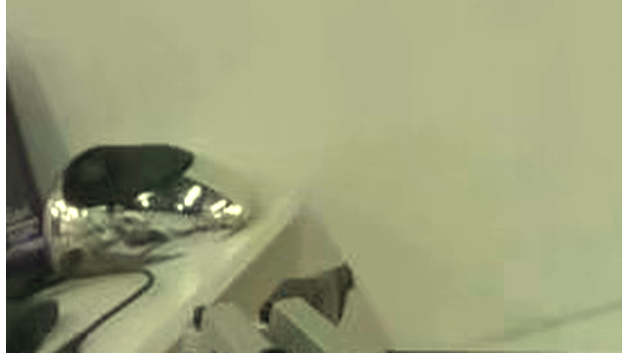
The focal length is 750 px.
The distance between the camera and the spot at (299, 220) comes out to 79.0cm.
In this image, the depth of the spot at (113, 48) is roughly 80.2cm.
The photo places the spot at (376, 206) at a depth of 75.9cm.
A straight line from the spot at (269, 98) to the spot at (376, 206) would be 15.1cm long.
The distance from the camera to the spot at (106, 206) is 77.0cm.
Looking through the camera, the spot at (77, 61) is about 81.9cm away.
